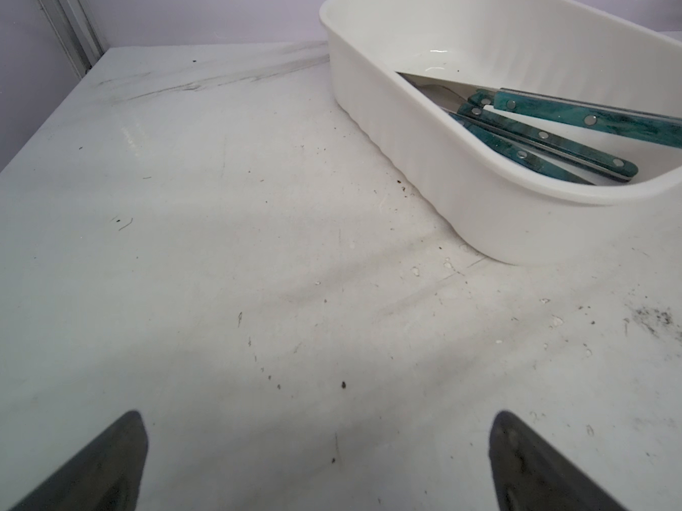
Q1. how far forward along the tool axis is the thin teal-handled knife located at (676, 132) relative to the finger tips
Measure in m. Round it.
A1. 0.12 m

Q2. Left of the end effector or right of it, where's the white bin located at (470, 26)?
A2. Right

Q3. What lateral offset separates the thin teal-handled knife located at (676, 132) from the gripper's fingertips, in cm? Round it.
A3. 19 cm right

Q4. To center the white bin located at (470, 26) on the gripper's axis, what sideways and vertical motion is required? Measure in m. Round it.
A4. 0.14 m right and 0.11 m up

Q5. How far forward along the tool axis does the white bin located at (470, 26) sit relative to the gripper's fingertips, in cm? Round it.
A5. 29 cm

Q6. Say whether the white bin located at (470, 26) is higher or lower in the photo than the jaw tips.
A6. Higher

